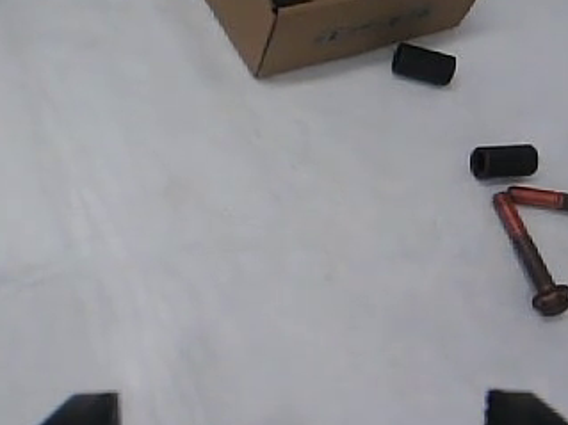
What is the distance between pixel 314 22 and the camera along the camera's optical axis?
1.512 feet

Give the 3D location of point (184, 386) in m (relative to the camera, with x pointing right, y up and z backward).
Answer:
(-0.043, -0.076, -0.380)

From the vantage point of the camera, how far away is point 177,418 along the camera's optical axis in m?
0.373

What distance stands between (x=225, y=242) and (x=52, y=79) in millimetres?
123

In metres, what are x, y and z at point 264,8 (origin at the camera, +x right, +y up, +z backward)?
(-0.010, 0.104, -0.449)

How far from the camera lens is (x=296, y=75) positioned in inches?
19.37

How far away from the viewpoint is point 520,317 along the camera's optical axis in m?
0.444

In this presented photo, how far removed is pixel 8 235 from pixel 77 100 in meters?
0.085

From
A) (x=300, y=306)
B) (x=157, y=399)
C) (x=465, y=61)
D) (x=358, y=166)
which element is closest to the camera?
(x=157, y=399)

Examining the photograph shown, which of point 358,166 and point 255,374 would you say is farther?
point 358,166

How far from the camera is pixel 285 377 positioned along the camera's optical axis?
39.5 centimetres

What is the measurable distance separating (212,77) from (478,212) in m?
0.161

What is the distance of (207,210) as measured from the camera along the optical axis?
16.97 inches

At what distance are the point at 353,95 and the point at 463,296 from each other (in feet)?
0.431

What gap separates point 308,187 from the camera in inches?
17.85

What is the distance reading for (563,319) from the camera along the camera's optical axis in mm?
449

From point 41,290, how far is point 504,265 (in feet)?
0.763

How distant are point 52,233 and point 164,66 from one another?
0.119 m

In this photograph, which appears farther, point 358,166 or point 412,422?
point 358,166

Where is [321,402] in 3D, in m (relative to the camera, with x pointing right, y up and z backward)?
(0.017, -0.085, -0.392)

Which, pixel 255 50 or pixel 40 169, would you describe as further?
pixel 255 50

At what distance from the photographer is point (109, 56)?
46.6 centimetres

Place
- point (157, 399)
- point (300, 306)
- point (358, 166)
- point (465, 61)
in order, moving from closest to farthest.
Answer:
point (157, 399), point (300, 306), point (358, 166), point (465, 61)
